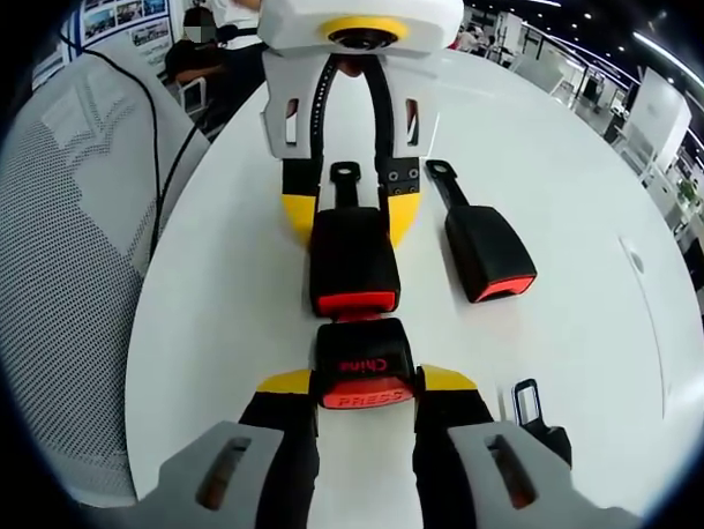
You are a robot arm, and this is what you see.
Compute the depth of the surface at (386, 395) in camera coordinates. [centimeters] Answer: The depth is 11 cm.
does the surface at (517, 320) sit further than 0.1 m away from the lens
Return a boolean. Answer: True
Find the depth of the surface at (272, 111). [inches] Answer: Approximately 4 in.
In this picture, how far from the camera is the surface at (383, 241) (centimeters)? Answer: I'd estimate 15 cm.
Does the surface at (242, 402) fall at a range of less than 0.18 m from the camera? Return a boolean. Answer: True
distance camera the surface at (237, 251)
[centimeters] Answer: Depth: 17 cm.
